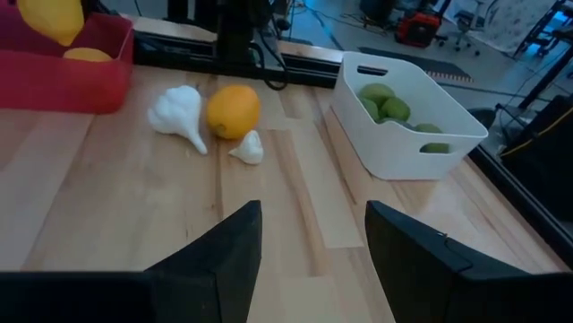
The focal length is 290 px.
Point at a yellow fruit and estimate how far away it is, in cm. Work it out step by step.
Position in the image: (234, 107)
Edge pixels: (207, 112), (260, 112)
Apparent size = 260 - 207 = 53 px
Actual size ≈ 6.0 cm
Distance from the camera = focal length × actual size / apparent size = 290 × 6.0 / 53 = 32.8 cm
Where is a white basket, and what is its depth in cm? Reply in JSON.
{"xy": [387, 144], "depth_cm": 33.3}
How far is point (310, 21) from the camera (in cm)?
354.6
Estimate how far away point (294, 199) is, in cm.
30.7
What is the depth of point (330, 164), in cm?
36.3
